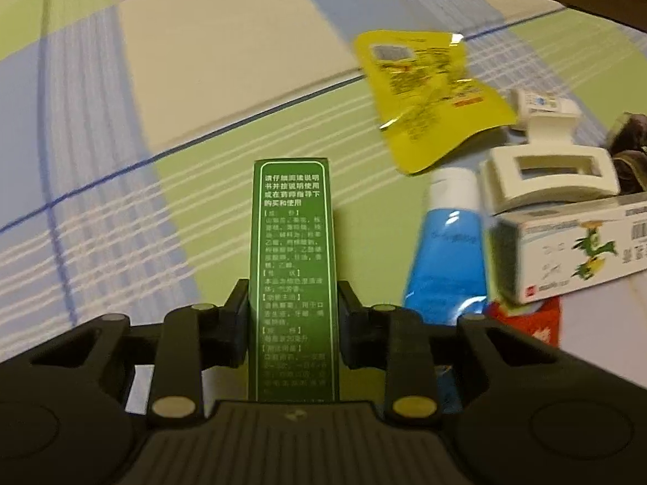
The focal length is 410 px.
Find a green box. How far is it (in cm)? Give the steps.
Position in the image: (294, 248)
Edge pixels: (250, 280), (336, 280)
Size in the image = 336 − 250 = 86 px
Physical size ≈ 2.9 cm
Distance = focal length × physical size ÷ size in the image = 410 × 2.9 ÷ 86 = 13.8 cm
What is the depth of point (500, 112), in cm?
21.4
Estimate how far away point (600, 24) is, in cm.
29.7
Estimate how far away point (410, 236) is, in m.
0.207
